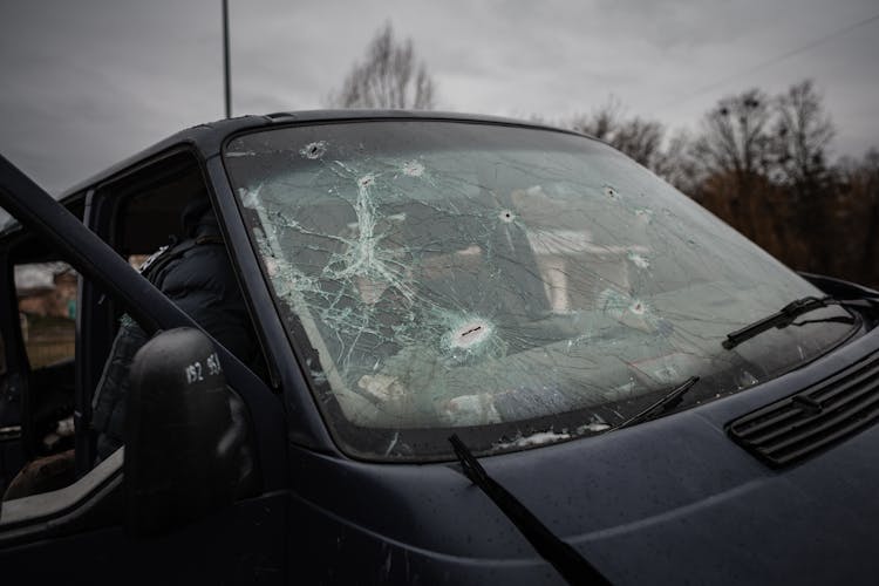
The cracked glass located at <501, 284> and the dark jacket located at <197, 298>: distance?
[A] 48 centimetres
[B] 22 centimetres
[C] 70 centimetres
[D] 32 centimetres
C
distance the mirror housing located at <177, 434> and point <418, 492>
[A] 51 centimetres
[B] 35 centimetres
B
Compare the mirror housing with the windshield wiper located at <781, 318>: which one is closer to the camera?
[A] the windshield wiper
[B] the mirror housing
B
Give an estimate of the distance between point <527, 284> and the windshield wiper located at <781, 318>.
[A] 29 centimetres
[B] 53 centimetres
B
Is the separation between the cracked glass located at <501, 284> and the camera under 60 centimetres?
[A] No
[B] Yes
A
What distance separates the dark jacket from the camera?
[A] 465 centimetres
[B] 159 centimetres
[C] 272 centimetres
B
